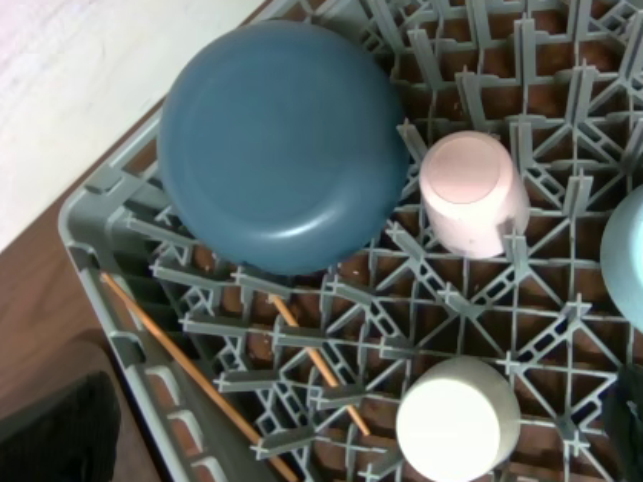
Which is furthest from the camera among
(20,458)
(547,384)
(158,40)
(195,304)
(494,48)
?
(158,40)

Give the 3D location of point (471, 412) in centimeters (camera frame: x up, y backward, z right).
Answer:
(-9.3, -26.8, 8.2)

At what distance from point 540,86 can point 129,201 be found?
37.6 cm

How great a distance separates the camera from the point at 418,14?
0.443m

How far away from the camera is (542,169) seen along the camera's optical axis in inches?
14.49

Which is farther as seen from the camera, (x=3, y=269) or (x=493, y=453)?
(x=3, y=269)

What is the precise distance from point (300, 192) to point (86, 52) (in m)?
0.288

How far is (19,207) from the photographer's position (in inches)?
22.74

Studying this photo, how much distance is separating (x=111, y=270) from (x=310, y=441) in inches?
8.66

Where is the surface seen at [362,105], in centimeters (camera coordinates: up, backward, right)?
(9.5, -34.4, 2.9)

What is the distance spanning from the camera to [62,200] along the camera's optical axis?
23.25 inches

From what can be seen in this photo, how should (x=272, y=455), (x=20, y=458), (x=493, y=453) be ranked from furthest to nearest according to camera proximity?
(x=272, y=455) → (x=493, y=453) → (x=20, y=458)

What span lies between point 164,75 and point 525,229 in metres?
0.412

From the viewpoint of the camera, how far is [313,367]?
40.2 cm

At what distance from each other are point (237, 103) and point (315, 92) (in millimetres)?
58

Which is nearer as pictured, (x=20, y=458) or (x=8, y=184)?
(x=20, y=458)

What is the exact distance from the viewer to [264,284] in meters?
0.399

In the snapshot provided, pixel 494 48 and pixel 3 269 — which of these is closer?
pixel 494 48

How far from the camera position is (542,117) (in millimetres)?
373

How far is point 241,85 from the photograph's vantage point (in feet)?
1.173

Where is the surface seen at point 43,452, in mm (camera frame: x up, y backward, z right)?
(-31, -76, -41)

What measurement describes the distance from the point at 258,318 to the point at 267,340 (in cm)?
2.2

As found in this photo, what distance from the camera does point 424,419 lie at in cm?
27.8
